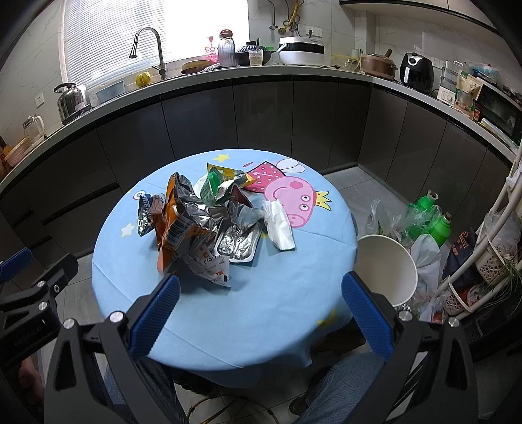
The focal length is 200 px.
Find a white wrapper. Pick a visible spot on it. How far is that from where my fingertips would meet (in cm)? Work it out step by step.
Where the fingertips would meet: at (263, 272), depth ≈ 12.9 cm
White wrapper: at (279, 224), depth ≈ 34.5 cm
Ahead = object depth - fingertip depth = 34.5 - 12.9 = 21.6 cm
Right of the fingertips ≈ 2.9 cm
Down from the fingertips ≈ -2.3 cm
Total distance = sqrt(ahead^2 + right^2 + down^2) = sqrt(21.6^2 + 2.9^2 + (-2.3)^2) = 21.9 cm
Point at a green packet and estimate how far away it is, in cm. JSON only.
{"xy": [212, 186], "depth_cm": 32.4}
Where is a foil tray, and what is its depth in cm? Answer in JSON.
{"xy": [237, 245], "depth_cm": 32.2}
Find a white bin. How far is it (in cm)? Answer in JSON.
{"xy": [385, 264], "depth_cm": 48.1}
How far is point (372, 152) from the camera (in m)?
1.368
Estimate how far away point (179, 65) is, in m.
0.987
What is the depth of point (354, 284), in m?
0.093
